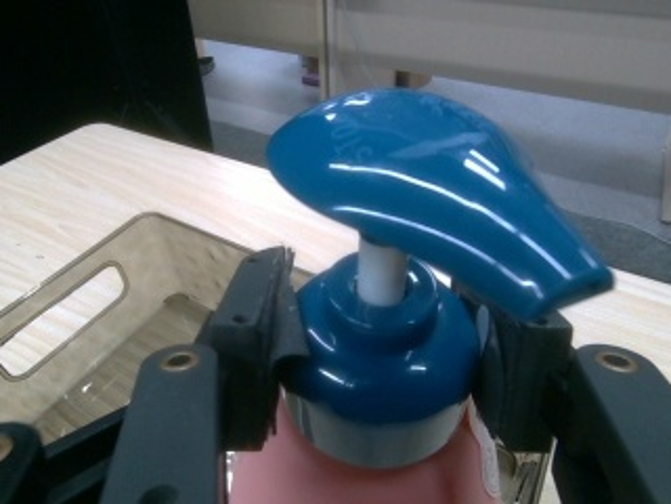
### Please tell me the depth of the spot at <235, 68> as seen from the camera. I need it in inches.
98.4 in

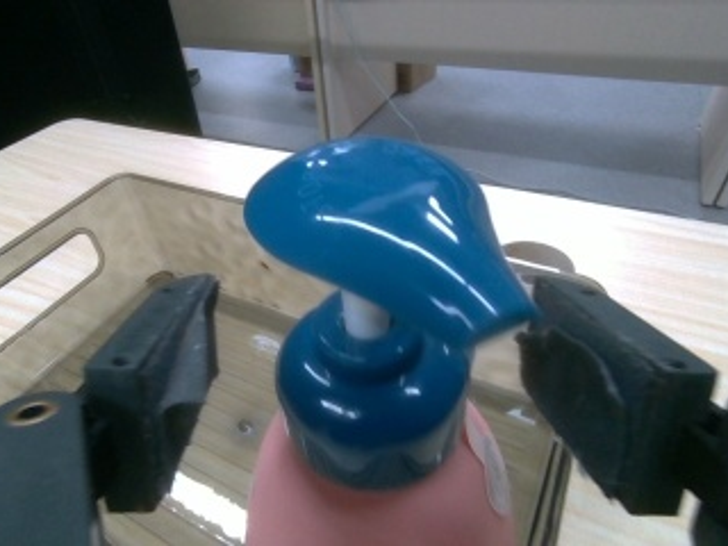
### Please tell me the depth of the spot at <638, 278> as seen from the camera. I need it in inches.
11.9 in

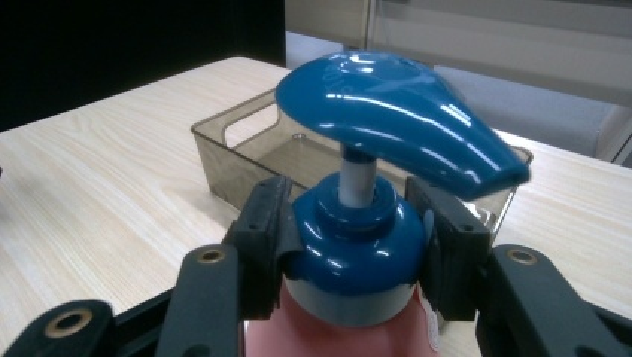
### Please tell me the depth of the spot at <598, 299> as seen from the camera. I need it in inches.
9.7 in

